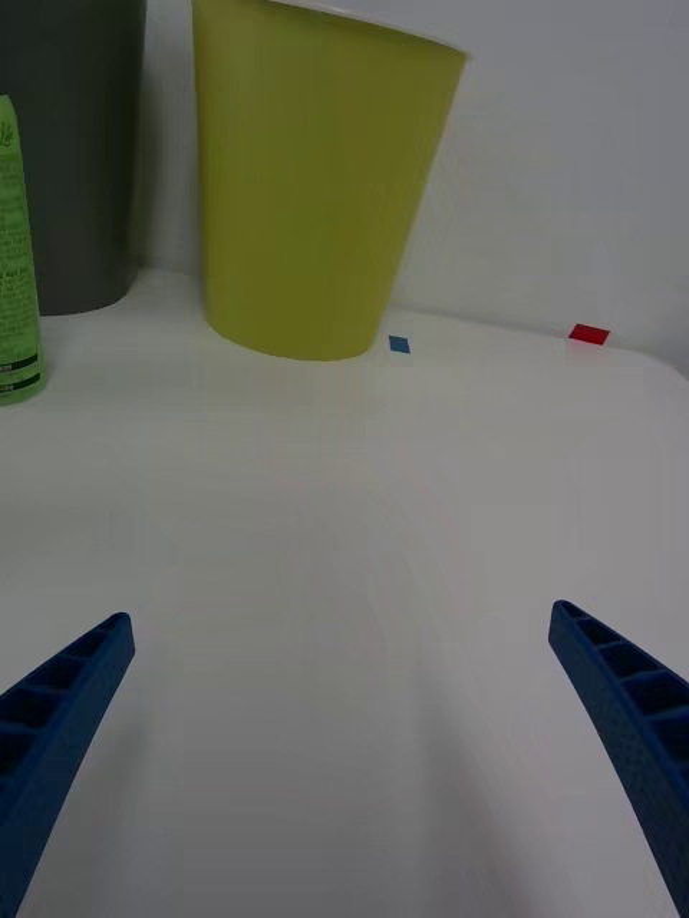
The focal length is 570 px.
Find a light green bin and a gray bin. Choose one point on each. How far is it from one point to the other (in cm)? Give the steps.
Light green bin: pixel (317, 188), depth ≈ 38.4 cm
Gray bin: pixel (73, 158), depth ≈ 39.2 cm
Difference across the image ≈ 17.4 cm
Depth difference = 39.2 − 38.4 = 0.8 cm
Total distance = √(difference across the image² + depth difference²) = √(17.4² + 0.8²) = 17.4 cm
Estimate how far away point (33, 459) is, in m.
0.299
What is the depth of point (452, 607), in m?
0.268
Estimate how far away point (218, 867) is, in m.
0.165
